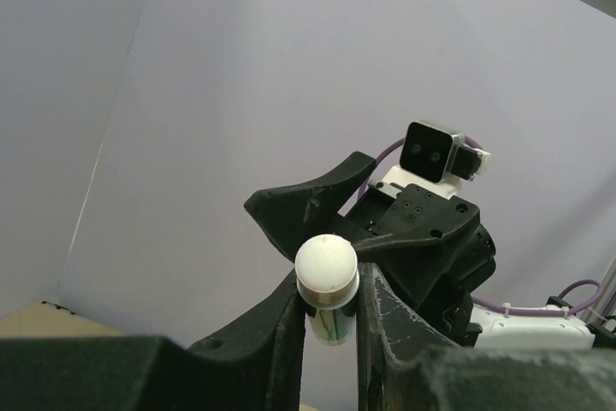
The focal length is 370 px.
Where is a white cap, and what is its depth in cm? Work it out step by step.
Position in the image: (326, 259)
Opposite edges: (323, 234), (330, 309)
Apparent span = √((330 − 323)² + (309 − 234)²) = 75 px
Physical span ≈ 2.3 cm
Depth = focal length × physical span / apparent span = 370 × 2.3 / 75 = 11.3 cm
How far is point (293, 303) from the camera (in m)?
0.102
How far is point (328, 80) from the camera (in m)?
0.674
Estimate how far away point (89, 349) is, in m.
0.033
